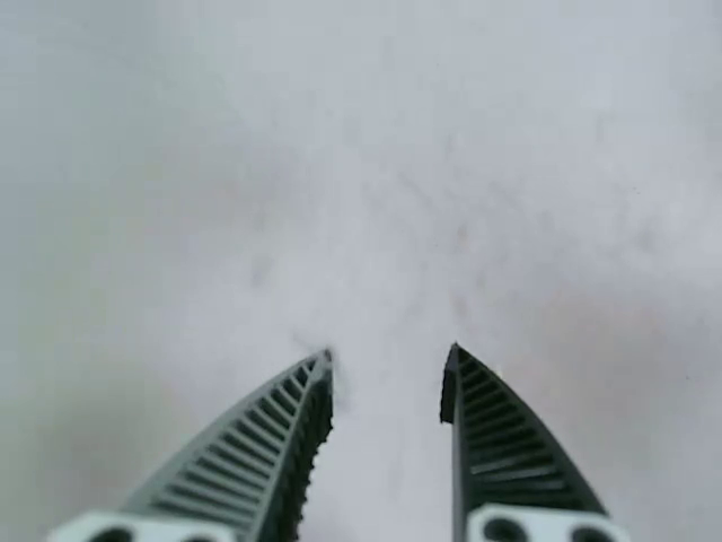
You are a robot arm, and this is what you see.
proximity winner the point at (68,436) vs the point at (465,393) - the point at (465,393)
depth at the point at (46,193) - 8 inches
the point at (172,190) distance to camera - 8 inches
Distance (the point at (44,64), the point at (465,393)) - 8 inches
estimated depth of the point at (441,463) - 8 inches
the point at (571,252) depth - 8 inches
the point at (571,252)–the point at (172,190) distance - 6 inches
